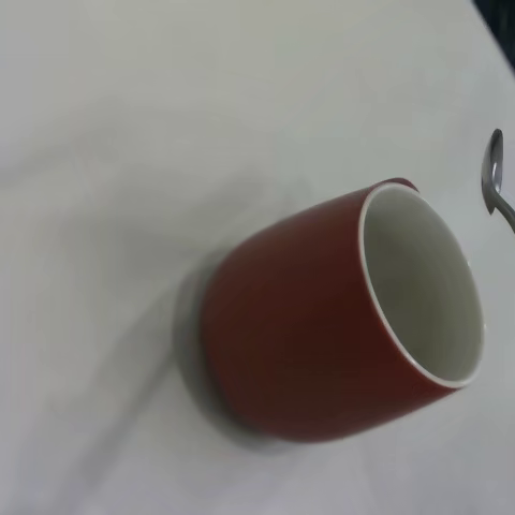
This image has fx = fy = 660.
- the red cup span across: 11.3 centimeters
- viewer distance to the red cup: 21.7 centimeters
